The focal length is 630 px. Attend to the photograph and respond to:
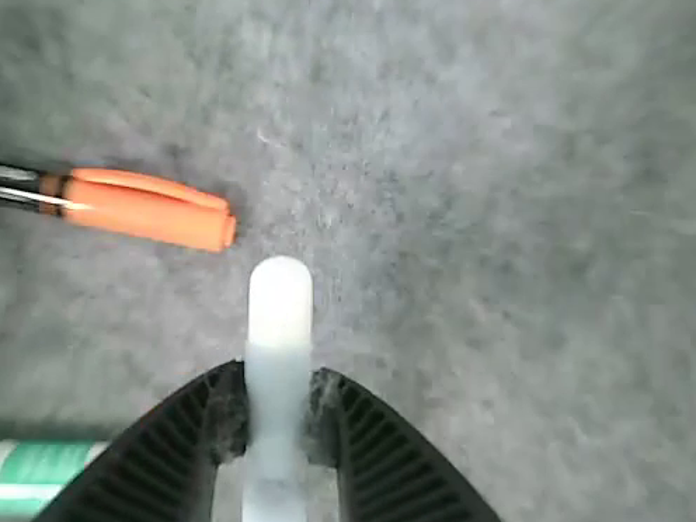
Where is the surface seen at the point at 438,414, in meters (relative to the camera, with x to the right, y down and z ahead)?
(0.027, 0.046, 0.190)

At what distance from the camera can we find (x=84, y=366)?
0.179 meters

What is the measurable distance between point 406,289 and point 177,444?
0.314 ft

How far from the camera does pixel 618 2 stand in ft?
0.576

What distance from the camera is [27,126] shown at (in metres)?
0.168

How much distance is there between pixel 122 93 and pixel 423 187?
8.5 cm

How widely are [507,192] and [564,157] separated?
18mm

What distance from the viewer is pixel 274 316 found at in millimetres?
118

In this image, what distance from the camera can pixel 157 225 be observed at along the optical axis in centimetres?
16.4

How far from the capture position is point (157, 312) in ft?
0.586

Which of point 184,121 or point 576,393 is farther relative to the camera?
point 576,393

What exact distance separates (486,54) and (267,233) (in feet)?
0.253

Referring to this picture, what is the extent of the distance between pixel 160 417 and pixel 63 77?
0.106m

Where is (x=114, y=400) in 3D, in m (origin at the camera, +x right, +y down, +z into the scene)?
(-0.068, 0.041, 0.181)

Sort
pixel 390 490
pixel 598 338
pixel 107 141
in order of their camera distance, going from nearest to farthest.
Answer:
pixel 390 490 → pixel 107 141 → pixel 598 338

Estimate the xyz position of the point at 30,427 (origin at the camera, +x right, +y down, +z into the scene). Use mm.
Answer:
(-93, 49, 180)

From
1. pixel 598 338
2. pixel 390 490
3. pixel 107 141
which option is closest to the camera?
pixel 390 490

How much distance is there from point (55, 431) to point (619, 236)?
0.173 meters

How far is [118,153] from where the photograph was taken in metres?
0.171

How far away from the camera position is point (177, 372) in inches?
7.15

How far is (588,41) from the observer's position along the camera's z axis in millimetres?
177
